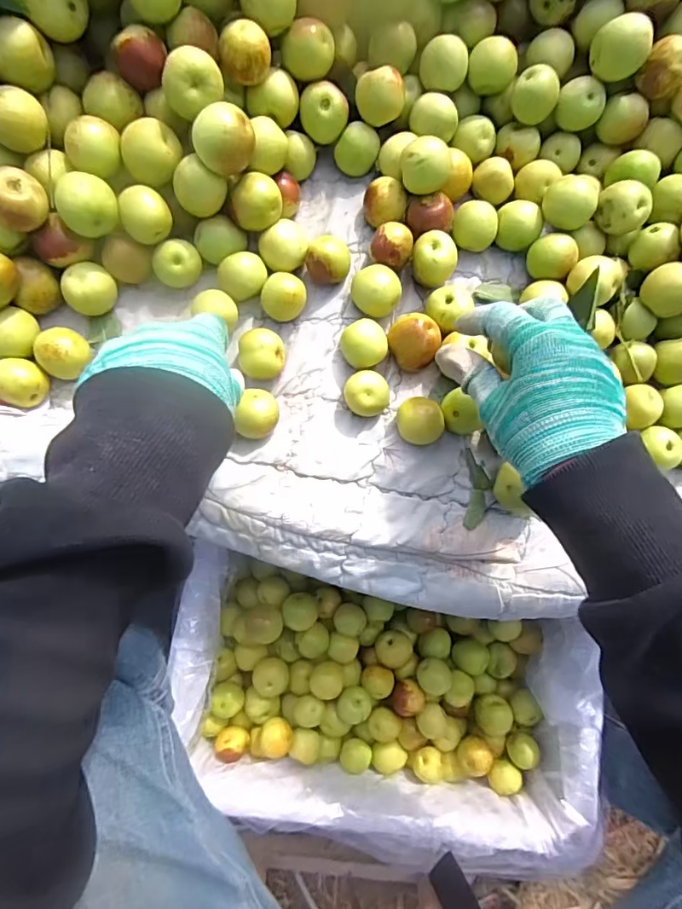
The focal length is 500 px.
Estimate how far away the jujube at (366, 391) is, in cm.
38.0
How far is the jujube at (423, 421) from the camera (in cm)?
37.8
